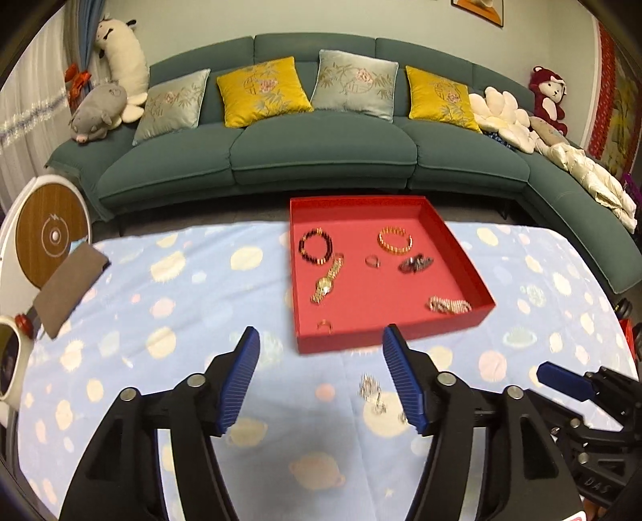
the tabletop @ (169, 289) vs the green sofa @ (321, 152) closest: the tabletop
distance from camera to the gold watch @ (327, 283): 32.4 cm
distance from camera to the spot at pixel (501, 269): 35.5 cm
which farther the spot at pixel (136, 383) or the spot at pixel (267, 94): the spot at pixel (267, 94)
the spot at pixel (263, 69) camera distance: 92.1 cm
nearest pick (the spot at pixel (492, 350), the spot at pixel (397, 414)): the spot at pixel (397, 414)
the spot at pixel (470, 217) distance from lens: 113.1 cm
